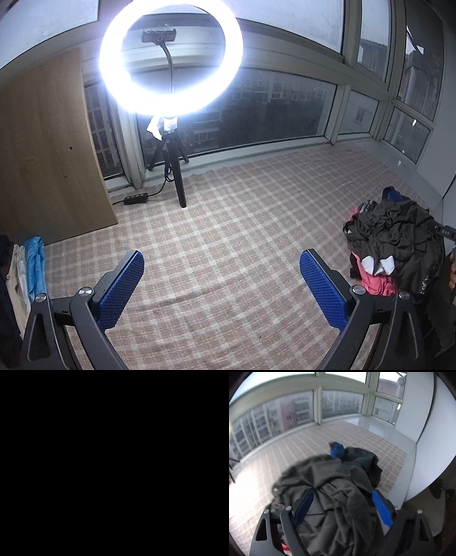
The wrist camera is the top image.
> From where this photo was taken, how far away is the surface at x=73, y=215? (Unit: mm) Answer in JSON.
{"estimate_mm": 359}
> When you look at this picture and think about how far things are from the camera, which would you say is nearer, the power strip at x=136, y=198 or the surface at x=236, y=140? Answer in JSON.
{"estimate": "power strip at x=136, y=198"}
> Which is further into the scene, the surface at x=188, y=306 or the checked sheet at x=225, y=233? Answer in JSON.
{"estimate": "checked sheet at x=225, y=233"}
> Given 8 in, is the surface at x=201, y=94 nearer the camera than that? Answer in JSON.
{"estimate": false}
